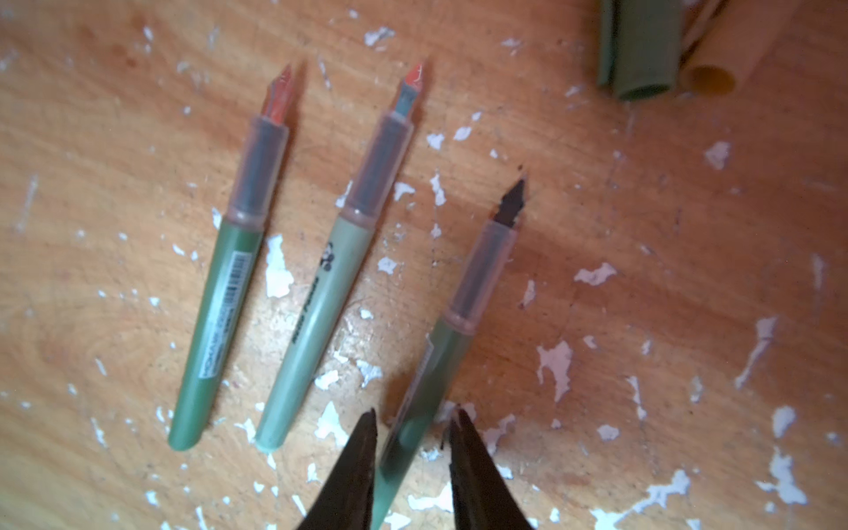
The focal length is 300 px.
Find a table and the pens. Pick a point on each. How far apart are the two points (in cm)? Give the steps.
Table: pixel (665, 274), depth ≈ 9.0 cm
Pens: pixel (317, 321), depth ≈ 9.6 cm
Offset in the image plane ≈ 10.9 cm
Depth offset = 9.6 - 9.0 = 0.6 cm
Total distance = √(offset in the image plane² + depth offset²) = √(10.9² + 0.6²) = 10.9 cm
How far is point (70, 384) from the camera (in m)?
0.116
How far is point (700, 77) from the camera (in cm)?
8.1
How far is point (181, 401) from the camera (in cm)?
10.4
